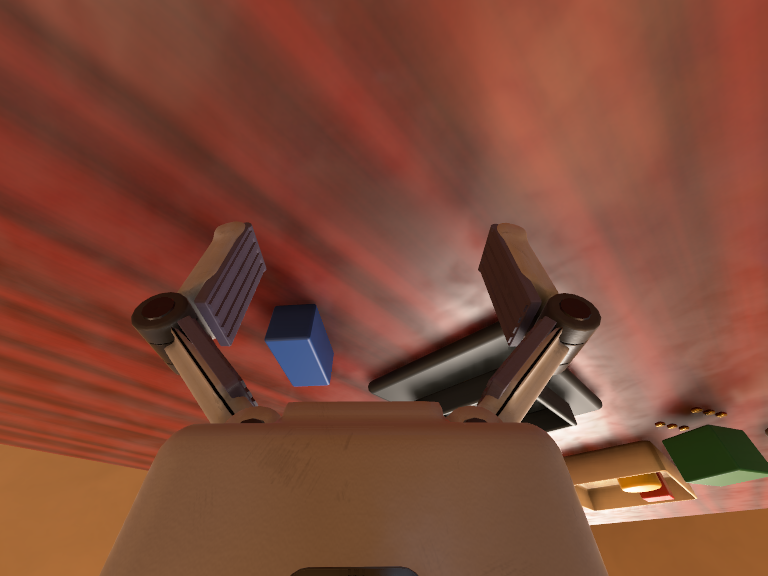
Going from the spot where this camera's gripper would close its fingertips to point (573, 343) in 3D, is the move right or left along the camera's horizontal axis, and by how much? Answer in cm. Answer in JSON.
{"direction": "right", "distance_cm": 6.1}

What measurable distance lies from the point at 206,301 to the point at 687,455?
0.447m

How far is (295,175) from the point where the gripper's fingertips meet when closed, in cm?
4.7

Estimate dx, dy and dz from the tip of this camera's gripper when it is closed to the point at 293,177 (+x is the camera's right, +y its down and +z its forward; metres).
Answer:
(-0.036, -0.031, 0.005)

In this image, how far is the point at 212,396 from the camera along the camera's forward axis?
0.079 m

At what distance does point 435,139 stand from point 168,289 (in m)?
0.179

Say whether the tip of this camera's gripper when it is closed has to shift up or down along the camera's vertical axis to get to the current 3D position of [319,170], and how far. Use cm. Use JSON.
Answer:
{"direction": "up", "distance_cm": 3.4}

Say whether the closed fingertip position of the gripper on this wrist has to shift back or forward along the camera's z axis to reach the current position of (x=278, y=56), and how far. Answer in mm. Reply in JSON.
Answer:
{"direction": "back", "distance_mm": 27}

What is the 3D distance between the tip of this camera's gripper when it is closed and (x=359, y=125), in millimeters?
48

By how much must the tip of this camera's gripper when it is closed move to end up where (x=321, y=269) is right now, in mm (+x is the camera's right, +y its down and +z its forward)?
(-31, 8, 46)

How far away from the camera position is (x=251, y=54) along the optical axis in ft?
0.355

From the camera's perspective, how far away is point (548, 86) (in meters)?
0.115

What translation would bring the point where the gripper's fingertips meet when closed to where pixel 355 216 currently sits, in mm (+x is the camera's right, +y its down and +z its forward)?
(-9, -17, 20)

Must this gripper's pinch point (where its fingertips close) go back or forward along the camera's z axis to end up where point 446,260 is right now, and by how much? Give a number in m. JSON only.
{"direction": "forward", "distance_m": 0.041}

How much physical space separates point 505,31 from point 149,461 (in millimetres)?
618

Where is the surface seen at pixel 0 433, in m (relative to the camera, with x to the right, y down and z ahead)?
(-0.458, 0.174, 0.373)

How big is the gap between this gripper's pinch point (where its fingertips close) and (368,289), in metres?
0.061

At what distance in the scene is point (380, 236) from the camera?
0.164m

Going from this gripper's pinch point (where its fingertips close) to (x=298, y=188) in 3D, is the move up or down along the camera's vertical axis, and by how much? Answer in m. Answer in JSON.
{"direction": "up", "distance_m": 0.028}

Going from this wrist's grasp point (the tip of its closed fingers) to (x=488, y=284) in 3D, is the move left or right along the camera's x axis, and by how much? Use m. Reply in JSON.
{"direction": "right", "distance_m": 0.048}
